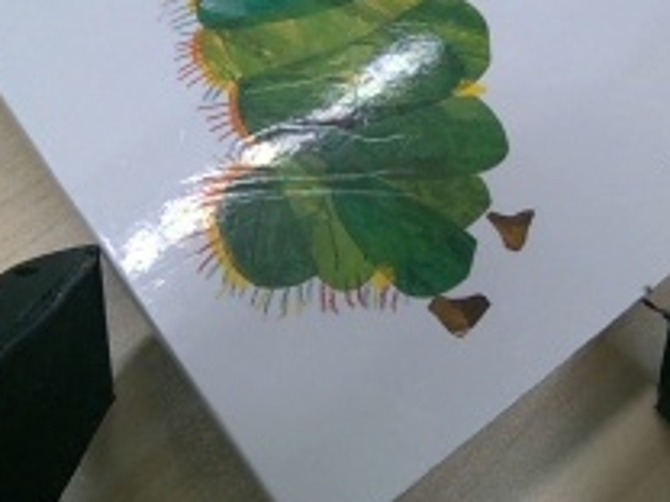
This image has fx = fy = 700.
Query: What is the distance between the surface at 520,104 and the surface at 301,59, measured point to point, in cm?
Result: 3
Query: Say the depth of the book at 545,62. I need it in cm.
Result: 10
Query: Please report the distance between the lens and the surface at 124,458. I need it in cm.
Result: 10
Query: Under 20 cm from the camera, the surface at 520,104?
Result: yes
Query: How far into the scene is the surface at 307,320, counting from the camera, in cm?
Result: 9
Query: So how far away from us is the surface at 436,149 in this picture, in cm?
Result: 9
Query: how far is the surface at 114,378 from the book at 545,62 in real life
I need it in cm.
Result: 8
